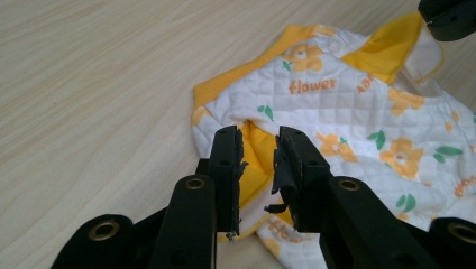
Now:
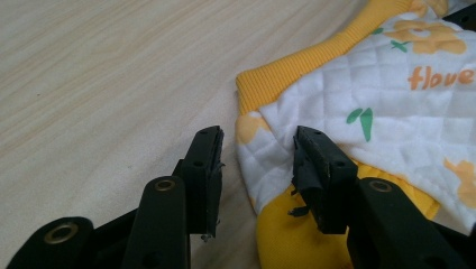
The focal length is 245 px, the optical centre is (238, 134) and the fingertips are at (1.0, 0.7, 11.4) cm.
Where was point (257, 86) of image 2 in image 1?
[204, 92]
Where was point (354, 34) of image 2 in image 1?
[269, 56]
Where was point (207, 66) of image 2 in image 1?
[172, 81]
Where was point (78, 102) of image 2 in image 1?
[83, 107]
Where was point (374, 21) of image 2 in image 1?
[282, 47]
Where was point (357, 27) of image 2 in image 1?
[271, 51]
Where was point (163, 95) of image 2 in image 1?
[142, 101]
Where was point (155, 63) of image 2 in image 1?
[136, 80]
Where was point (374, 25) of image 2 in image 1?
[282, 49]
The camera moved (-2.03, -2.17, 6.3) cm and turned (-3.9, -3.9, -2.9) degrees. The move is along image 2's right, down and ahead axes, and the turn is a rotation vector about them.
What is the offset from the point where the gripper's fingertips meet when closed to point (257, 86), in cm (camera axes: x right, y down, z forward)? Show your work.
In image 1: (204, 92)
Lens distortion: small
Corrected for the turn = (204, 92) rotated by (3.9, 3.9, 2.9) degrees = (223, 74)
Parallax in x = 223 − 257 = -34 px
Pixels from centre = 223 − 238 = -15 px
Depth = (focal length × move right − pixels from centre × move ahead) / parallax = (245 × (-2.03) − (-15) × 6.3) / (-34) = (-497.35 − (-94.5)) / (-34) = -402.85 / (-34) = 11.8 cm
Right of the camera = (x − centre x) × depth / focal length = (257 − 238) × 11.8 / 245 = 0.9 cm
Down from the camera = (y − centre y) × depth / focal length = (86 − 134) × 11.8 / 245 = -2.3 cm
Offset = (right, down, depth) − fingertips = (0.9, -2.3, 11.8) − (1.0, 0.7, 11.4) = (-0.1, -3.0, 0.4) cm
Is that point where the fingertips would close? no
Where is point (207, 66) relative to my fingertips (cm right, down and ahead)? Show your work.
In image 1: (172, 81)
Lens distortion: small
Corrected for the turn = (172, 81) rotated by (3.9, 3.9, 2.9) degrees = (192, 61)
Parallax in x = 192 − 207 = -15 px
Pixels from centre = 192 − 238 = -46 px
Depth = (focal length × move right − pixels from centre × move ahead) / parallax = (245 × (-2.03) − (-46) × 6.3) / (-15) = (-497.35 − (-289.8)) / (-15) = -207.55 / (-15) = 13.8 cm
Right of the camera = (x − centre x) × depth / focal length = (207 − 238) × 13.8 / 245 = -1.7 cm
Down from the camera = (y − centre y) × depth / focal length = (66 − 134) × 13.8 / 245 = -3.8 cm
Offset = (right, down, depth) − fingertips = (-1.7, -3.8, 13.8) − (1.0, 0.7, 11.4) = (-2.7, -4.5, 2.4) cm
Is that point where the fingertips would close? no
